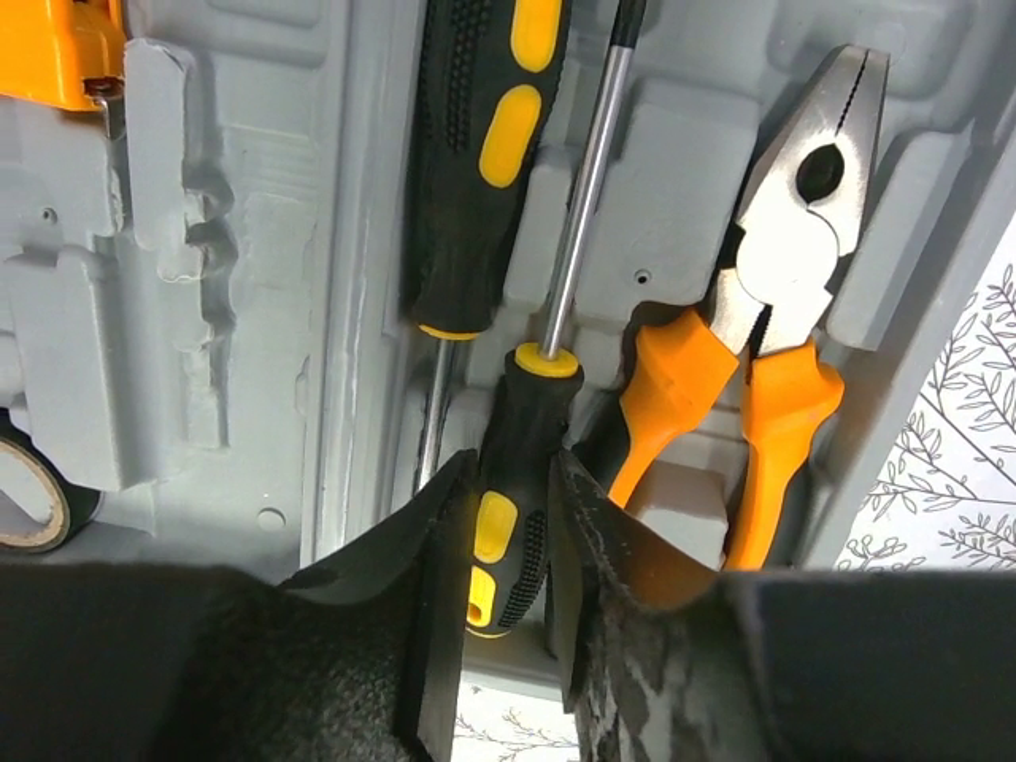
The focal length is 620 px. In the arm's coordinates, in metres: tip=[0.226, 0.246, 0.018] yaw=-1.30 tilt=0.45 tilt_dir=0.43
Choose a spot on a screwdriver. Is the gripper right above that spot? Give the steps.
Screwdriver: pixel (542, 381)
Going straight down, the gripper lands at: (510, 465)
Offset right in the picture ≈ 0.007 m
Offset up in the picture ≈ 0.022 m
Picture right, in the arm's axes = (cos(yaw), sin(yaw)) = (cos(-1.30), sin(-1.30)) = (0.267, -0.964)
Picture up, in the arm's axes = (-sin(yaw), cos(yaw)) = (0.964, 0.267)
Move = offset right × picture right + offset up × picture up = 0.007 × (0.267, -0.964) + 0.022 × (0.964, 0.267) = (0.023, -0.001) m
Goal = tip + move = (0.226, 0.246) + (0.023, -0.001) = (0.249, 0.245) m
Distance to move = √(0.023² + (-0.001)²) = 0.023 m
Lined up (within 0.02 m)? 0.023 ≥ 0.02, so no
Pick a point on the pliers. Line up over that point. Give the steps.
Pliers: pixel (799, 215)
Going straight down, the gripper lands at: (510, 465)
Offset right in the picture ≈ 0.059 m
Offset up in the picture ≈ 0.057 m
Picture right, in the arm's axes = (cos(yaw), sin(yaw)) = (cos(-1.30), sin(-1.30)) = (0.267, -0.964)
Picture up, in the arm's axes = (-sin(yaw), cos(yaw)) = (0.964, 0.267)
Move = offset right × picture right + offset up × picture up = 0.059 × (0.267, -0.964) + 0.057 × (0.964, 0.267) = (0.071, -0.042) m
Goal = tip + move = (0.226, 0.246) + (0.071, -0.042) = (0.297, 0.204) m
Distance to move = √(0.071² + (-0.042)²) = 0.082 m
Already lined up (within 0.02 m)? 0.082 ≥ 0.02, so no
